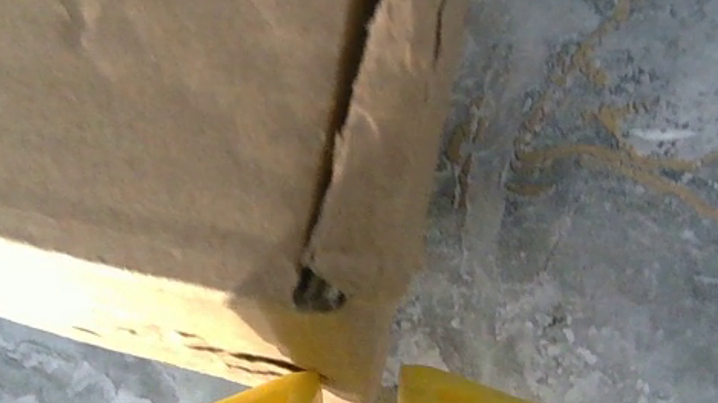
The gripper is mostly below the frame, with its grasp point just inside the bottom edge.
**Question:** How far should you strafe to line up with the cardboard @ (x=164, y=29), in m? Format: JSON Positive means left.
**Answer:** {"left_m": 0.025}

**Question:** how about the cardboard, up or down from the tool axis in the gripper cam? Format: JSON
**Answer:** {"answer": "up"}

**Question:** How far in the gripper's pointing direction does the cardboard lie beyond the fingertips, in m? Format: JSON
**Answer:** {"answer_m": 0.005}

